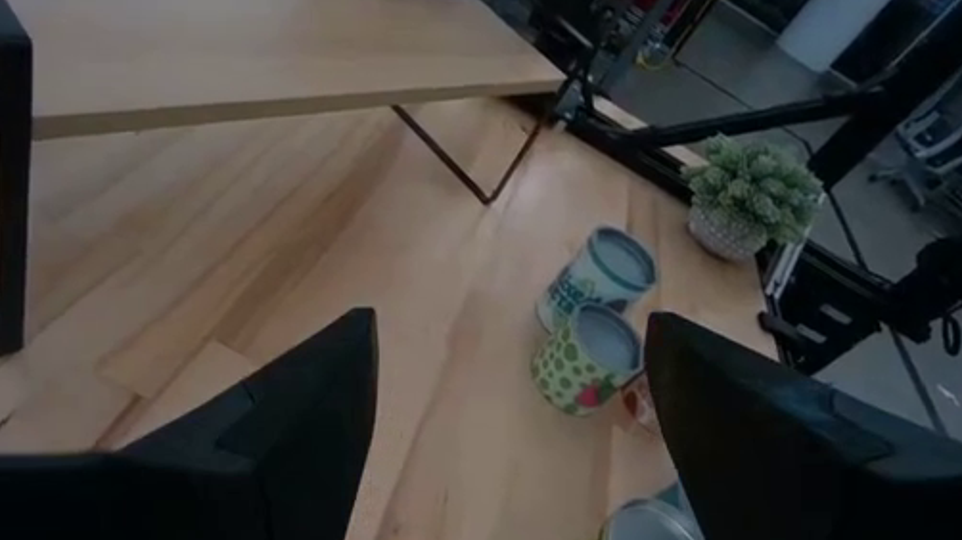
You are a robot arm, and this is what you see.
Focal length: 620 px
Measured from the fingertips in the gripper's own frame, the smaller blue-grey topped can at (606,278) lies 9 centimetres to the right, 13 centimetres down and 33 centimetres forward.
